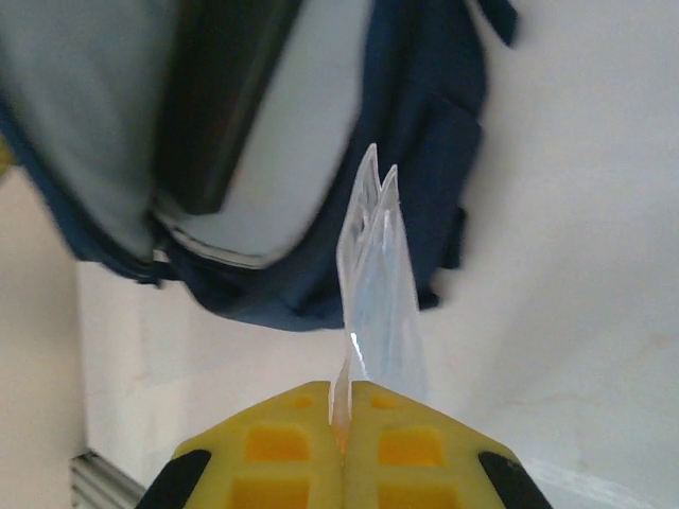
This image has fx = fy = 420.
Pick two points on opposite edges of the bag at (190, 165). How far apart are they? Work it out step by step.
Real span ≈ 22.0 cm
Opposite edges: (22, 165), (471, 165)
Span in pixels = 471 - 22 = 449 px
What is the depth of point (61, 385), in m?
0.670
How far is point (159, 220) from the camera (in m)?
0.376
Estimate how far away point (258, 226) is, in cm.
32.8
